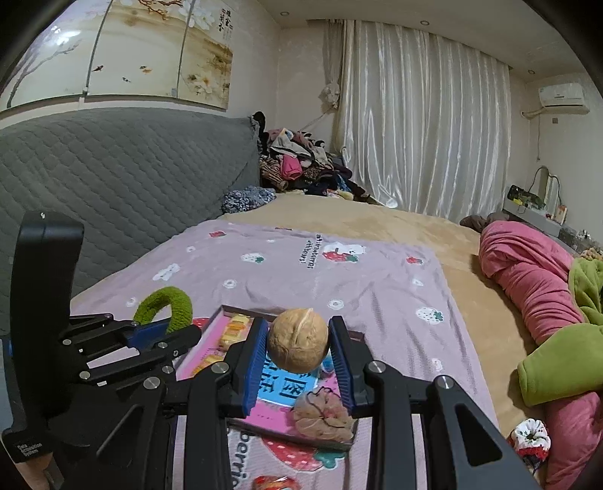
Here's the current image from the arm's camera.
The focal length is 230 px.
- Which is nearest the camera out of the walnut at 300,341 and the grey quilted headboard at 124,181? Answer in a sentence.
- It looks like the walnut is nearer.
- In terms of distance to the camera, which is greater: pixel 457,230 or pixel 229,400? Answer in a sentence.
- Pixel 457,230 is further.
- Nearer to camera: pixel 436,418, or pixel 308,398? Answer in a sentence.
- That's pixel 436,418.
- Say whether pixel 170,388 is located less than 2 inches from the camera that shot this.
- nope
